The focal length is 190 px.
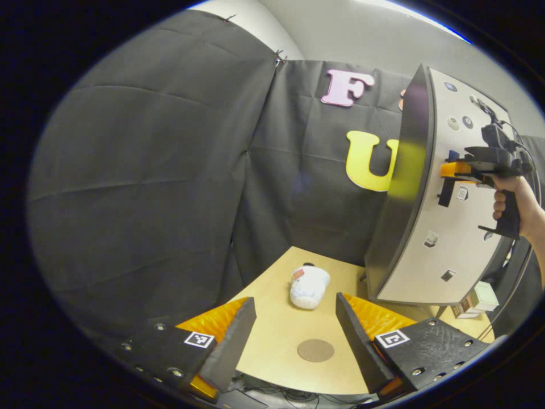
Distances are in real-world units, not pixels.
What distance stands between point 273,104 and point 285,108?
0.260ft

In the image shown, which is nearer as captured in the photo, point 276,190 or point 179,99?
point 179,99

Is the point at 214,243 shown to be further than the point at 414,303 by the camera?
Yes

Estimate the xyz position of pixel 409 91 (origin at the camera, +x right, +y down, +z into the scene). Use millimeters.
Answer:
(516, -524, 424)

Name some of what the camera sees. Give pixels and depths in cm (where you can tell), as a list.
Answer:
- cable (520, 277)
- wooden table (273, 346)
- round brown coaster (315, 350)
- pale cabinet door (444, 216): 30.5 cm
- white bottle (309, 286): 52.2 cm

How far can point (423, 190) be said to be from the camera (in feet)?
1.081

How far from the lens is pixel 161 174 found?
62.7cm

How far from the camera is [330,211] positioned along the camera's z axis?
2.906 feet

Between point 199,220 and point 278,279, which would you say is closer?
point 278,279

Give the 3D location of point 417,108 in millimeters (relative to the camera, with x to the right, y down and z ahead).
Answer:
(447, -362, 357)

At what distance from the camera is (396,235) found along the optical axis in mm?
418

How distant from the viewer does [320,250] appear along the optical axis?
37.13 inches

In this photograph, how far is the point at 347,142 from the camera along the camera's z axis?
2.674 ft

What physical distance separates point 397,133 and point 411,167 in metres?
0.475

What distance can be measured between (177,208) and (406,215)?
2.745 ft

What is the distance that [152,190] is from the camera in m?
0.615

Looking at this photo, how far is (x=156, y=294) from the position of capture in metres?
0.654

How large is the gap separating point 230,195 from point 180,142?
0.401 meters
